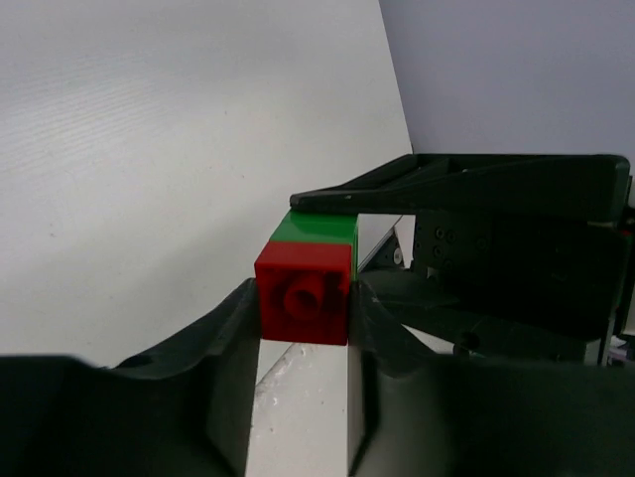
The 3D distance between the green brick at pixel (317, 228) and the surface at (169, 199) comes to 25 cm.
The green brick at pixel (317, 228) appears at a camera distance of 16 cm.
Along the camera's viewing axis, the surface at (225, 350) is 9 cm out.
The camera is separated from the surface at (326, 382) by 56 cm.
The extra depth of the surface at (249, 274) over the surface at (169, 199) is 8 cm.
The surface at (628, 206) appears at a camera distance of 13 cm.
